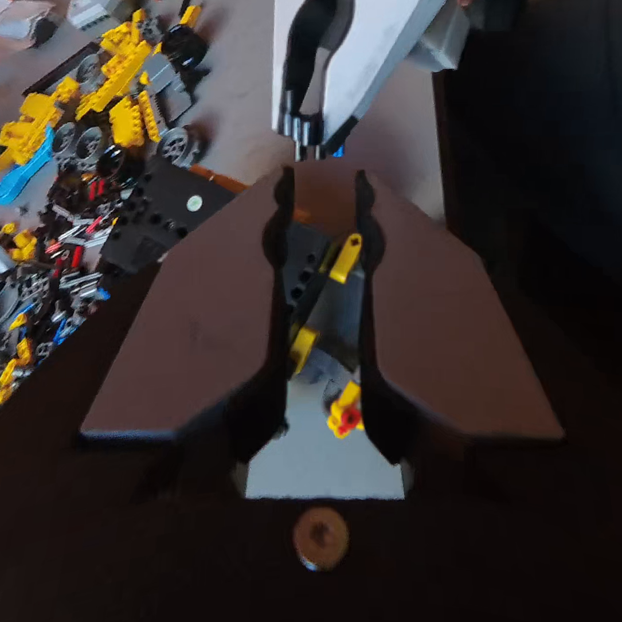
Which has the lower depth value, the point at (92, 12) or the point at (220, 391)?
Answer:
The point at (220, 391)
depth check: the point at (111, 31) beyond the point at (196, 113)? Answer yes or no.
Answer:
Yes
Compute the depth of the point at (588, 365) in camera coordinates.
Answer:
Approximately 7.6 cm
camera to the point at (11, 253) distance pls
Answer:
Approximately 39.2 cm
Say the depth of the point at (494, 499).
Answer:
Approximately 6.4 cm
